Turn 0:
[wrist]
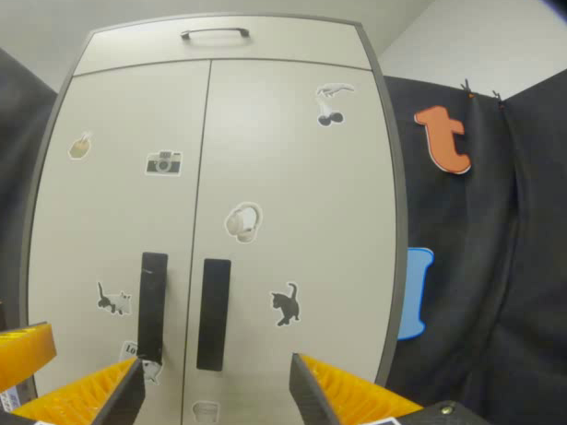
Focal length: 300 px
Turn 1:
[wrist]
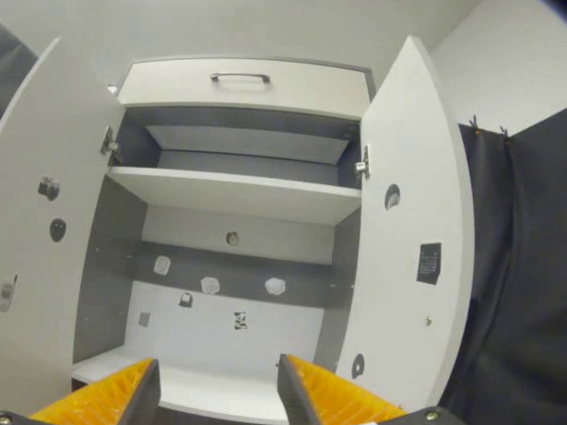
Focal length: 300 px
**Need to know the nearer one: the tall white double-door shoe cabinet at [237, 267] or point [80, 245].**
point [80, 245]

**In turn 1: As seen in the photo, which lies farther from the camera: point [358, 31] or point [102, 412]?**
point [358, 31]

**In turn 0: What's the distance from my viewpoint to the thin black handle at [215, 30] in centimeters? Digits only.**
43

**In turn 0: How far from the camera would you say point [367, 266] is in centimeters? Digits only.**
35

